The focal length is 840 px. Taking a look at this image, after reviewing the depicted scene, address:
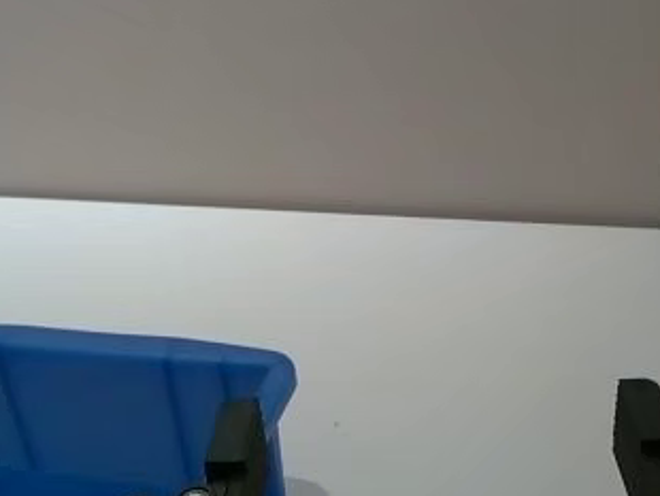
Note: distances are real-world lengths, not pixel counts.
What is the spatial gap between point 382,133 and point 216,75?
4.73 inches

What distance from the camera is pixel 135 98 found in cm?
60.1

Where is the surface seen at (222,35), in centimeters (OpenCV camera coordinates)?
(-7.1, -14.2, 56.2)

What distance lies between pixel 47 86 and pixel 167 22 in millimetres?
109

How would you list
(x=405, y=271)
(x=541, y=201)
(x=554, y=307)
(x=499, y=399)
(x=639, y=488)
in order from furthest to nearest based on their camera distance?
(x=541, y=201)
(x=405, y=271)
(x=554, y=307)
(x=499, y=399)
(x=639, y=488)

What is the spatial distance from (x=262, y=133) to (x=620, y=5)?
0.253 metres

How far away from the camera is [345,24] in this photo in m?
0.536

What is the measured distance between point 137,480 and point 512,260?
0.258 meters

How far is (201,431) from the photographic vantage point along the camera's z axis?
1.137 feet

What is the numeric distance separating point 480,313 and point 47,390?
22.9 centimetres

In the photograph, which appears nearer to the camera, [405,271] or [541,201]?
[405,271]

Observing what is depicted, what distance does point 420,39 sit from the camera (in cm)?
52.8

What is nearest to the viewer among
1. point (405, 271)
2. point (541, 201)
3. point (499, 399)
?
point (499, 399)

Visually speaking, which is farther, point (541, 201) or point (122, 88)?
point (122, 88)

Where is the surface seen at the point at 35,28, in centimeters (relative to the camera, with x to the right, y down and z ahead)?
(-20.3, -15.3, 59.5)

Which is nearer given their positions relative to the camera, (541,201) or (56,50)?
(541,201)

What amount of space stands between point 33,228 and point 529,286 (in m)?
0.345

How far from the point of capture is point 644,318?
450mm

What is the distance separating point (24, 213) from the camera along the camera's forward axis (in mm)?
627

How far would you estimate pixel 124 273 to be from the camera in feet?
1.777

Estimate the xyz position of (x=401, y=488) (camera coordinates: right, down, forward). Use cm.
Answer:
(3.1, 10.2, 36.1)

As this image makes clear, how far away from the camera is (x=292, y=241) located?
0.560 metres

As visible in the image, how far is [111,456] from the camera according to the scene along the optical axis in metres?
0.365
